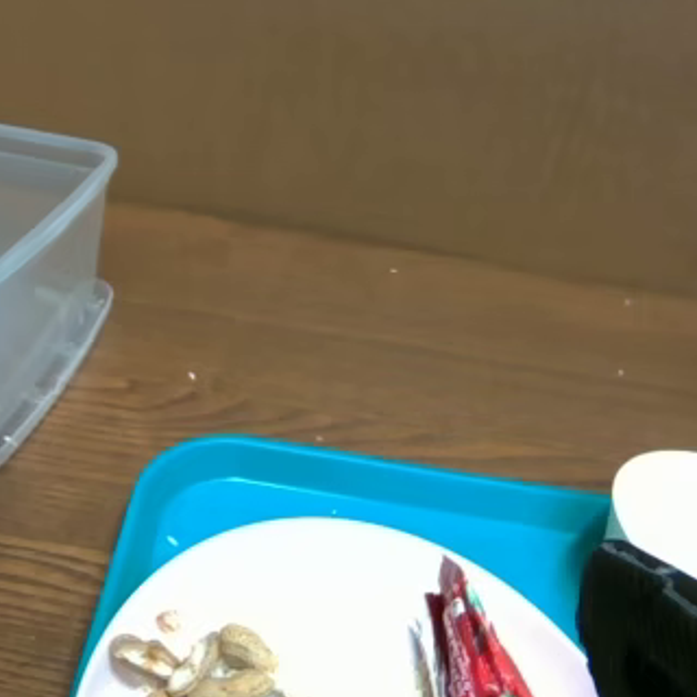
With respect to the tray located at (223, 482), the fingertips show up on the right side of the frame.
Horizontally, the white plate located at (323, 580) falls on this side of the gripper in the photo: right
Gripper direction (vertical, image) to get away from the white plate located at (323, 580): up.
